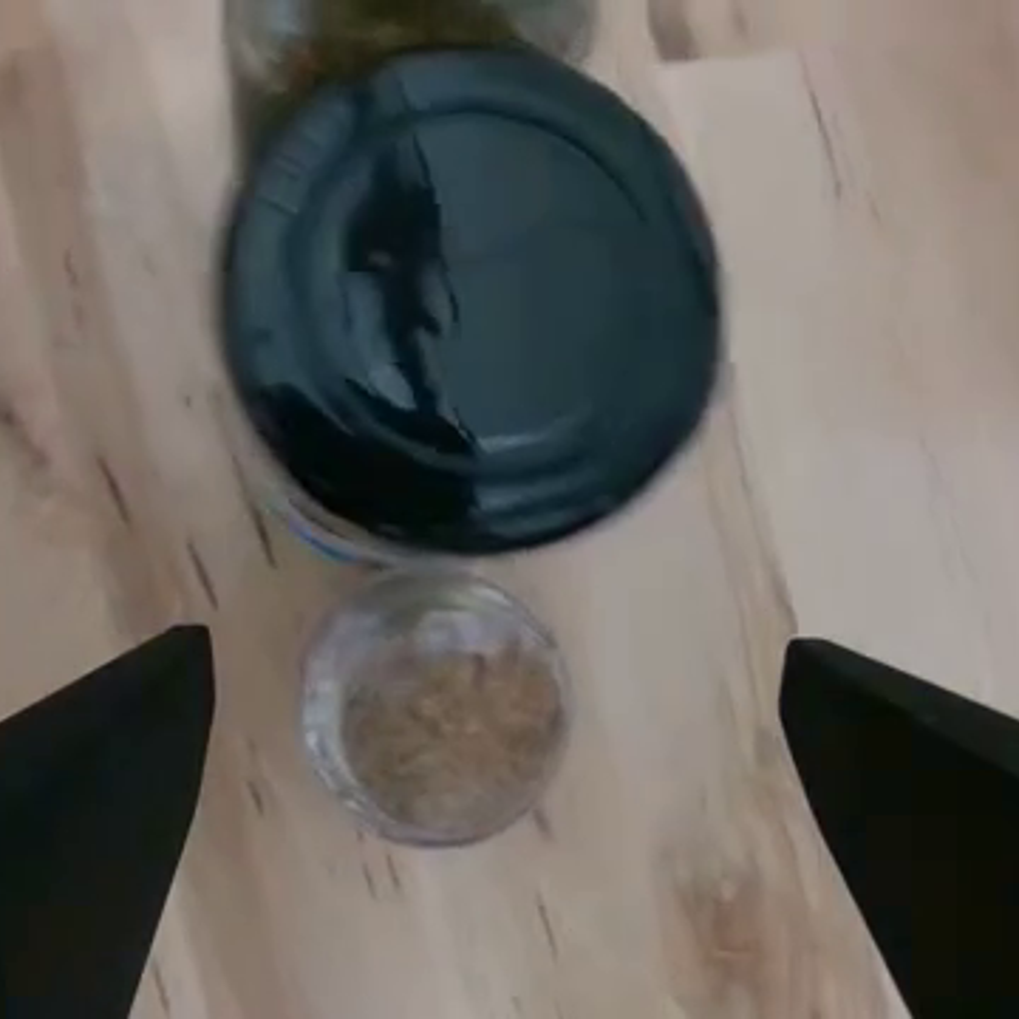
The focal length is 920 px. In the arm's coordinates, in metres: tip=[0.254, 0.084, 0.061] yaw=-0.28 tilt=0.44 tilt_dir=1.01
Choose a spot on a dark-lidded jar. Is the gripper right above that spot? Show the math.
Dark-lidded jar: at (471, 298)
Going straight down, the gripper lands at: (486, 661)
Error right in the picture ≈ -0.011 m
Error up in the picture ≈ 0.034 m
Picture right, in the arm's axes = (cos(yaw), sin(yaw)) = (cos(-0.28), sin(-0.28)) = (0.961, -0.276)
Picture up, in the arm's axes = (-sin(yaw), cos(yaw)) = (0.276, 0.961)
Move = error right · picture right + error up · picture up = -0.011 · (0.961, -0.276) + 0.034 · (0.276, 0.961) = (-0.001, 0.036) m
New position = tip + move = (0.254, 0.084) + (-0.001, 0.036) = (0.253, 0.120) m
Distance to move = √((-0.001)² + 0.036²) = 0.036 m
Lined up (within 0.02 m)? 0.036 ≥ 0.02, so no
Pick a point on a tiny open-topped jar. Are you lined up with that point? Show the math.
Tiny open-topped jar: at (434, 706)
Going straight down, the gripper lands at: (486, 661)
Error right in the picture ≈ -0.008 m
Error up in the picture ≈ -0.005 m
Picture right, in the arm's axes = (cos(yaw), sin(yaw)) = (cos(-0.28), sin(-0.28)) = (0.961, -0.276)
Picture up, in the arm's axes = (-sin(yaw), cos(yaw)) = (0.276, 0.961)
Move = error right · picture right + error up · picture up = -0.008 · (0.961, -0.276) + (-0.005) · (0.276, 0.961) = (-0.009, -0.003) m
New position = tip + move = (0.254, 0.084) + (-0.009, -0.003) = (0.245, 0.081) m
Distance to move = √((-0.009)² + (-0.003)²) = 0.009 m
Lined up (within 0.02 m)? 0.009 < 0.02, so yes
